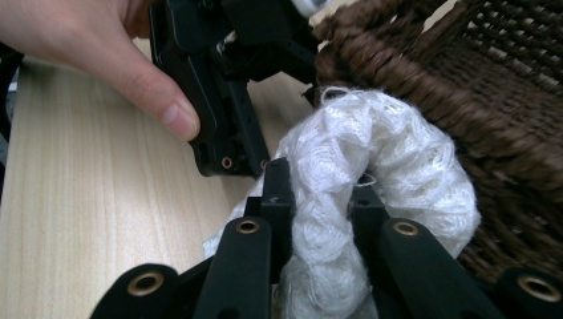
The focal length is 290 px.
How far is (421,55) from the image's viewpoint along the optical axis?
214 millimetres

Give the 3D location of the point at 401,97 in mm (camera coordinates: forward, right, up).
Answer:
(86, 36, 19)

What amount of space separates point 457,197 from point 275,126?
15.3 centimetres

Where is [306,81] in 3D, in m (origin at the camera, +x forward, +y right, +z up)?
(0.188, 0.017, 0.051)

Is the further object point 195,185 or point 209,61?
point 195,185

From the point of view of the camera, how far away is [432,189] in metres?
0.081

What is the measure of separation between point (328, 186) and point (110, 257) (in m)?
0.139

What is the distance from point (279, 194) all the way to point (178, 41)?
0.083 metres

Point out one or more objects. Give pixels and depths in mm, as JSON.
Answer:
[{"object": "white cloth", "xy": [379, 153], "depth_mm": 87}]

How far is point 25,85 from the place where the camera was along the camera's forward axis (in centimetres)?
21.5

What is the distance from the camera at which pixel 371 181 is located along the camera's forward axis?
3.55 inches

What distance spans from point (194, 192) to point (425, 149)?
14.2cm

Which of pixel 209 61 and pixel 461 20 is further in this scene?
pixel 461 20

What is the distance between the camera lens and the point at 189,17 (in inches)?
4.87

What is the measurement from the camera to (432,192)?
0.266ft

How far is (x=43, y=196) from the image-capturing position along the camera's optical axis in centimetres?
17.2

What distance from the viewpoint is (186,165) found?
0.634 feet

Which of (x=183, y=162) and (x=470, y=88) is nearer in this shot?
(x=183, y=162)
